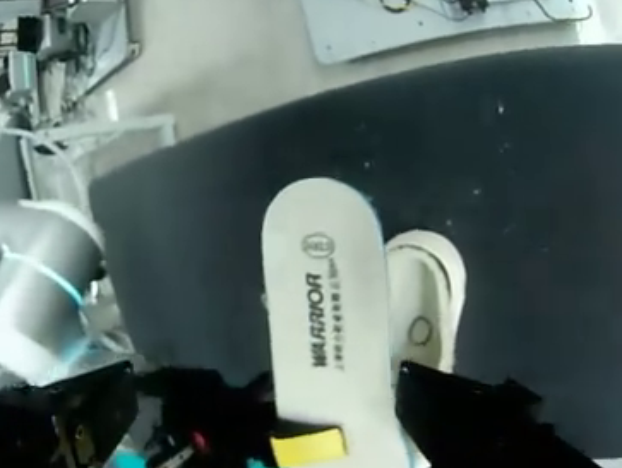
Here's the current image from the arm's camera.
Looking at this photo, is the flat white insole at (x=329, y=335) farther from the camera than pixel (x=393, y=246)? No.
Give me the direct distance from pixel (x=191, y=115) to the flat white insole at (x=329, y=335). Approximately 144.7 centimetres.
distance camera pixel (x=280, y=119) Approximately 33.8 centimetres.
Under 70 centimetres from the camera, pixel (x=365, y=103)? Yes.
